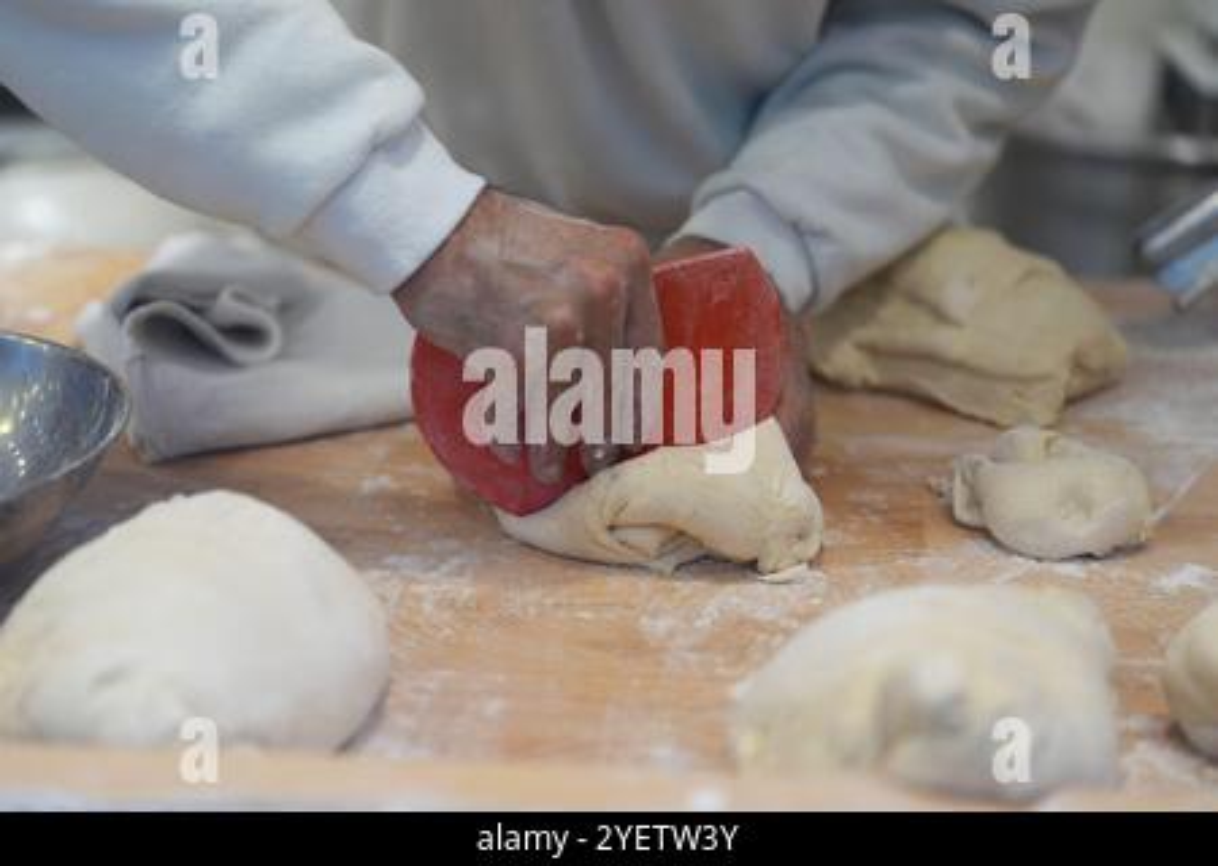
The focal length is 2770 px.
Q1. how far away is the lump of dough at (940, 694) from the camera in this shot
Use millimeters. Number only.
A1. 961

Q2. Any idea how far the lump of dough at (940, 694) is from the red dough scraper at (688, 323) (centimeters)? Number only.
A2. 28.9

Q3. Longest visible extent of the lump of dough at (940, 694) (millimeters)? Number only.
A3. 133

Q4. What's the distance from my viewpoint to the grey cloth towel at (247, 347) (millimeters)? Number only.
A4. 1352

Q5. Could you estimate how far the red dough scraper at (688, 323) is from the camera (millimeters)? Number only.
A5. 1201

